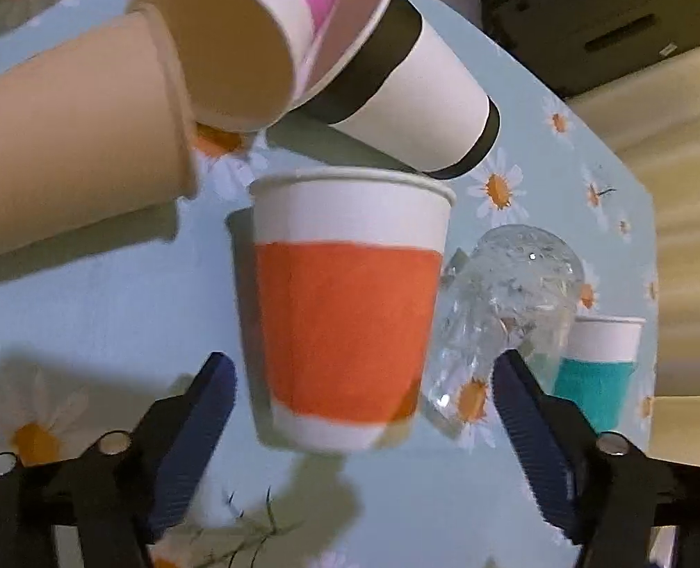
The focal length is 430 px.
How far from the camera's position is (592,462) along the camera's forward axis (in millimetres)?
70

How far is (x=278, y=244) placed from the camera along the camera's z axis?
139 millimetres

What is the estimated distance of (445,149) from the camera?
0.619ft

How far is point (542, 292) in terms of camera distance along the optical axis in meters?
0.201

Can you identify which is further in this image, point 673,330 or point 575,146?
point 673,330

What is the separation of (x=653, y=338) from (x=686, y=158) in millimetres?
722

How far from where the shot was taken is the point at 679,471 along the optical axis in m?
0.062

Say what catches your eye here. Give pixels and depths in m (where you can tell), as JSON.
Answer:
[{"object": "orange cup", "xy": [345, 305], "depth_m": 0.134}, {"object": "glass", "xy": [505, 298]}, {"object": "worktop", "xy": [53, 339], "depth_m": 0.131}]

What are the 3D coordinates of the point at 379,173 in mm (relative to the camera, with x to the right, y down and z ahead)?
(9, -35, 132)

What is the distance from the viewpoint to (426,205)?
0.141 metres

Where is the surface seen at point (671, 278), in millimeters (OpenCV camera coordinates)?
(754, 3, 805)

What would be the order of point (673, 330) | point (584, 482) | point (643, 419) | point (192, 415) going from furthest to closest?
point (673, 330) → point (643, 419) → point (192, 415) → point (584, 482)

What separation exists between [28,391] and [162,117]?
0.112 meters

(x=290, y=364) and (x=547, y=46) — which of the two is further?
(x=547, y=46)

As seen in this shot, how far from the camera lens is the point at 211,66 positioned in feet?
0.442

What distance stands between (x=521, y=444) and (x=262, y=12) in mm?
141

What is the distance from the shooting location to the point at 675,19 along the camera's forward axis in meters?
0.657

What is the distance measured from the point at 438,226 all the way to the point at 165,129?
95 mm
